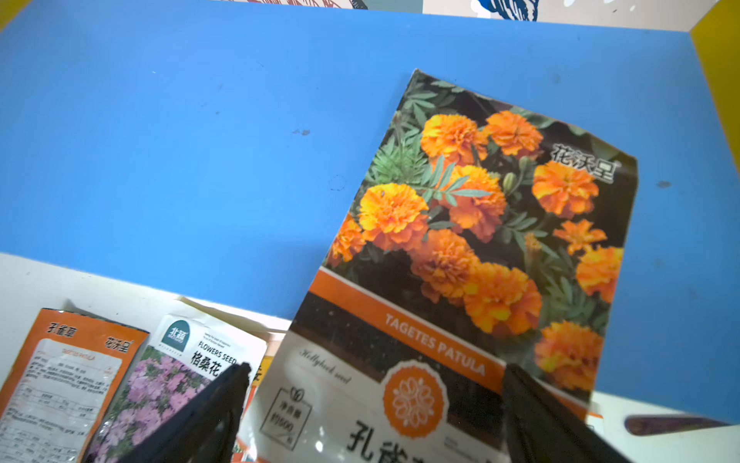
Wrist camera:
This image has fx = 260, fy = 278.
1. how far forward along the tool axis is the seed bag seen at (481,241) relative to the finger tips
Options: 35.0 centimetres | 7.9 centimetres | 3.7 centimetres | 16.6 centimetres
3.7 centimetres
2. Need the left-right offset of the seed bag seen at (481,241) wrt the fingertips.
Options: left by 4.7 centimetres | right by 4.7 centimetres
right by 4.7 centimetres
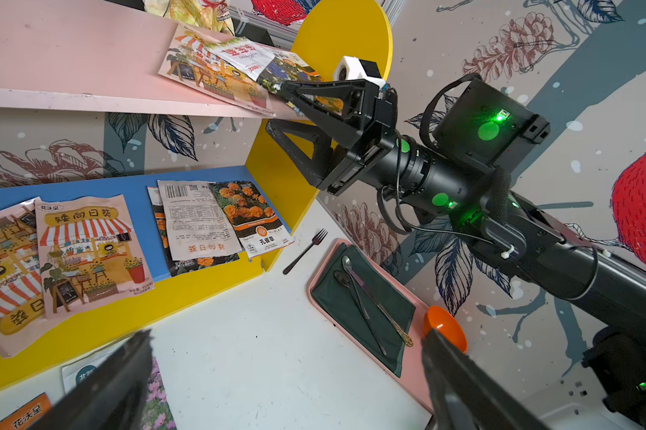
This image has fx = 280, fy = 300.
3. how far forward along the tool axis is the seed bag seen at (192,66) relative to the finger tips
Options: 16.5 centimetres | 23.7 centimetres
23.7 centimetres
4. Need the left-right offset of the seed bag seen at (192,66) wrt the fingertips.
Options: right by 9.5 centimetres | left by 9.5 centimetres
left by 9.5 centimetres
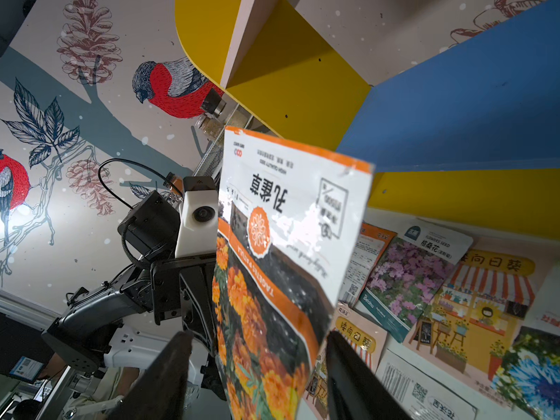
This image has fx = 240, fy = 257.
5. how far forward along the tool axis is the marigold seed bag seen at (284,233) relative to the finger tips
1.6 centimetres
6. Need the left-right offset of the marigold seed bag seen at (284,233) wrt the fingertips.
right by 1.1 centimetres
